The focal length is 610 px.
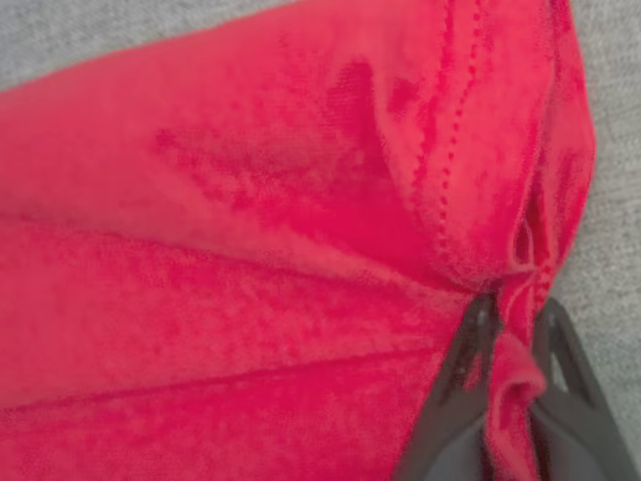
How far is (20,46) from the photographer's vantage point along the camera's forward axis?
0.471ft

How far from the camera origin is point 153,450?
0.378ft

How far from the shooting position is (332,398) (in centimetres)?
10.4

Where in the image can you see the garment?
(170,334)

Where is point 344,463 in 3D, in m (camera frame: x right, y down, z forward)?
(0.004, 0.037, 0.102)

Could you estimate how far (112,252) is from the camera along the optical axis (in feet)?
0.396

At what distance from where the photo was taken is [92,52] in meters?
0.136

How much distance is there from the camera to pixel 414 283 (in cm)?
9.8

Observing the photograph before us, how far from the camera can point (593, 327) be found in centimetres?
9.5

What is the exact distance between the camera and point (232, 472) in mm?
109
